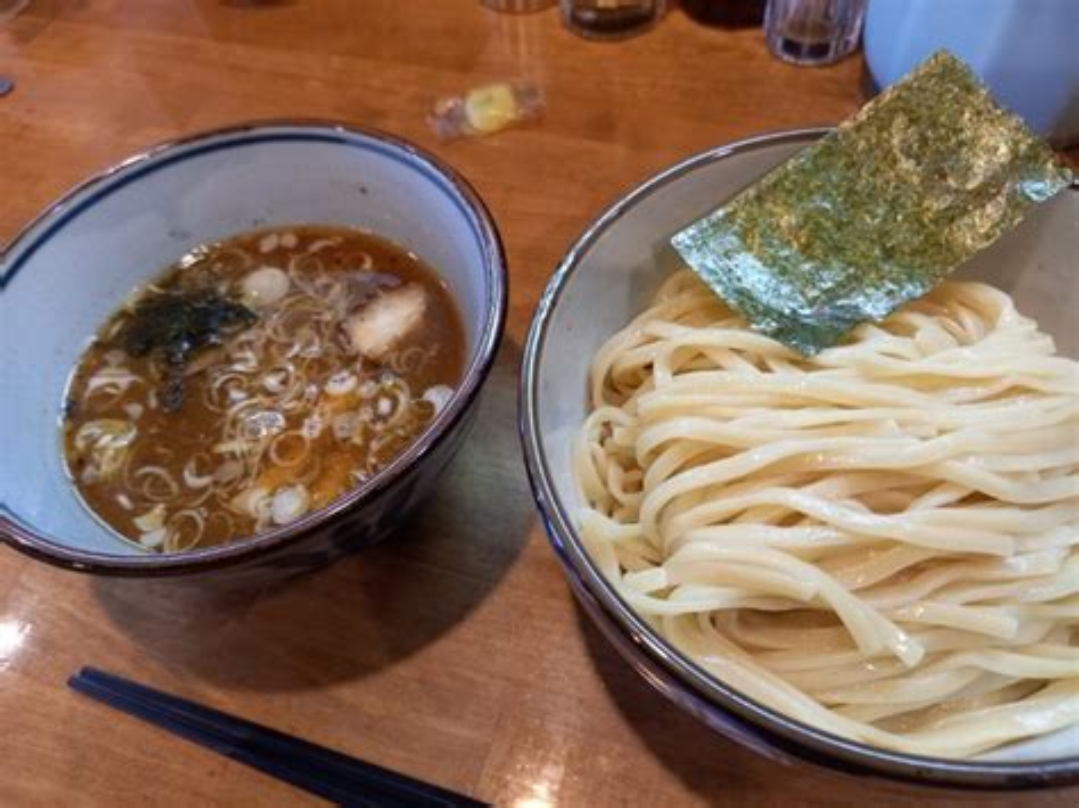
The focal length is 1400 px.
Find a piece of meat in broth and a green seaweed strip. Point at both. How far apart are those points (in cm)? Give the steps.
Piece of meat in broth: at (385, 322), depth ≈ 41.7 cm
Green seaweed strip: at (872, 208), depth ≈ 39.0 cm
Difference in the image plane ≈ 14.2 cm
Depth difference = 41.7 − 39.0 = 2.7 cm
Total distance = √(difference in the image plane² + depth difference²) = √(14.2² + 2.7²) = 14.5 cm
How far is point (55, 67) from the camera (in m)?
0.578
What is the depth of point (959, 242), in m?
0.384
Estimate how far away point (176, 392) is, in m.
0.414
